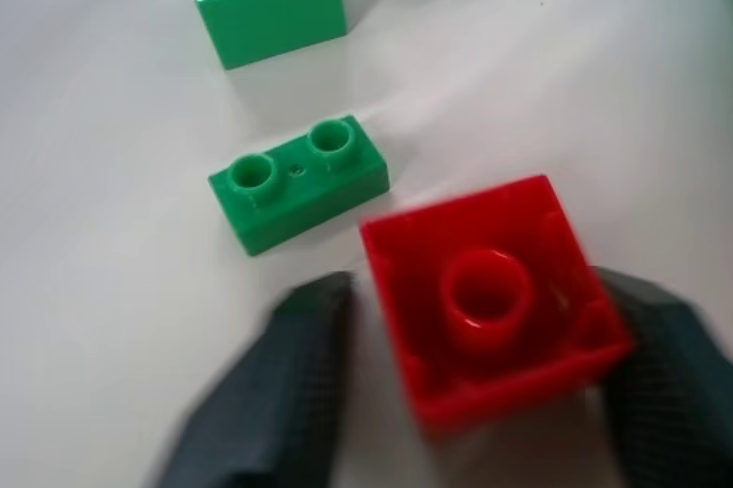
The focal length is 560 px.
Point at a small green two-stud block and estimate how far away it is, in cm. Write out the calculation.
Position in the image: (298, 182)
Edges: (227, 217), (373, 146)
Apparent size = √((373 - 227)² + (217 - 146)²) = 162 px
Real size ≈ 3.1 cm
Depth = focal length · real size / apparent size = 560 · 3.1 / 162 = 10.7 cm
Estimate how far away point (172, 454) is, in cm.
6.4
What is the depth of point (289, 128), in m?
0.128
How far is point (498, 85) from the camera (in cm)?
13.3
